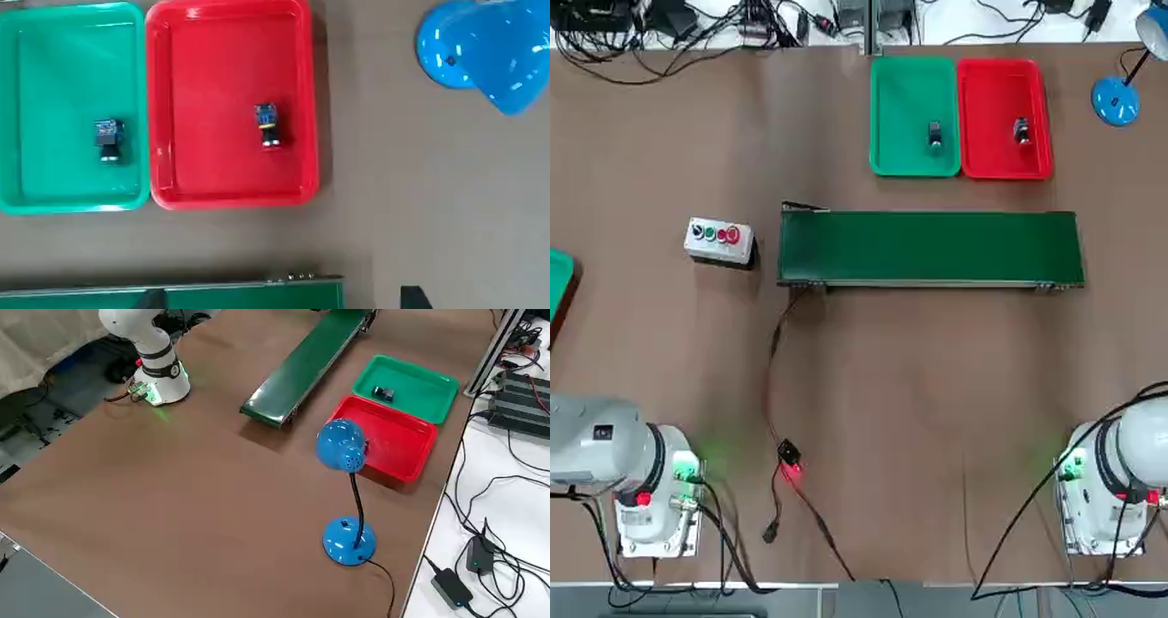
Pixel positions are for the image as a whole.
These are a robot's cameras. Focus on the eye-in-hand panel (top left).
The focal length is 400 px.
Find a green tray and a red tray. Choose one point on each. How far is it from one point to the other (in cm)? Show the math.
Green tray: at (39, 34), depth ≈ 66.9 cm
Red tray: at (226, 34), depth ≈ 65.1 cm
Gap in the image plane ≈ 32.0 cm
Depth gap = 66.9 - 65.1 = 1.8 cm
Total distance = √(gap in the image plane² + depth gap²) = √(32.0² + 1.8²) = 32.1 cm
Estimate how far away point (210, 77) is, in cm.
65.0
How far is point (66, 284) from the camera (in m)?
0.656
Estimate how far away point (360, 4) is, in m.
0.643
